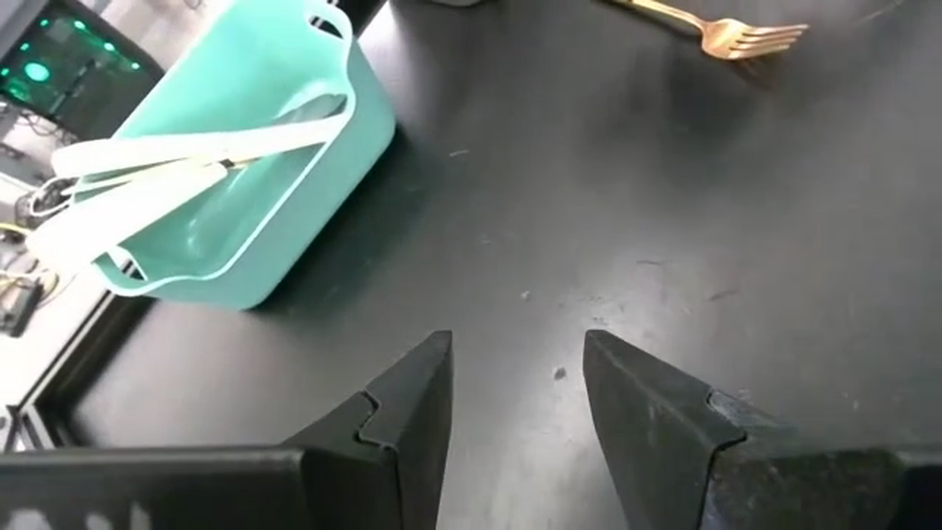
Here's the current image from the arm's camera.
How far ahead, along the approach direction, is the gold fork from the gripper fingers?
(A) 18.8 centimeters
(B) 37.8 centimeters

(A) 18.8 centimeters

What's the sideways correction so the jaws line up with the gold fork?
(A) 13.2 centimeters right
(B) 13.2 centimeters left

(A) 13.2 centimeters right

